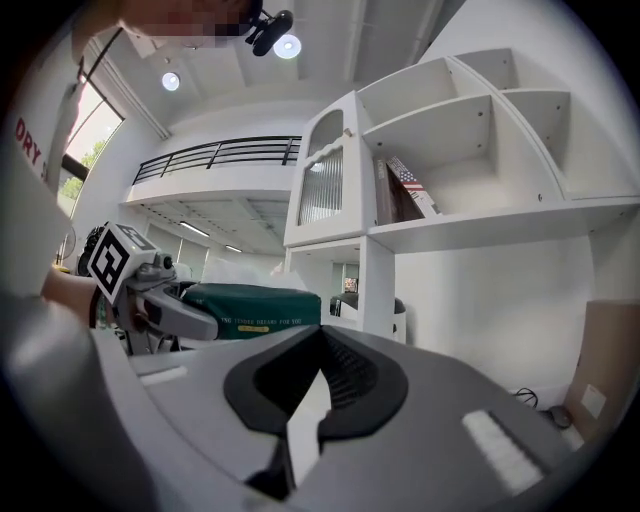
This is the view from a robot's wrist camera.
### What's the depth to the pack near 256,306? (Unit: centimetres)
13.2

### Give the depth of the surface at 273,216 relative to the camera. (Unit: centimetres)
344.4

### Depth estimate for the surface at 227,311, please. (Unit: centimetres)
12.5

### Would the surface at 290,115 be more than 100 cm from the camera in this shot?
Yes.

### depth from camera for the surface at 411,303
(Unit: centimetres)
117.0

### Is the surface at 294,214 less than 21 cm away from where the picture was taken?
No.

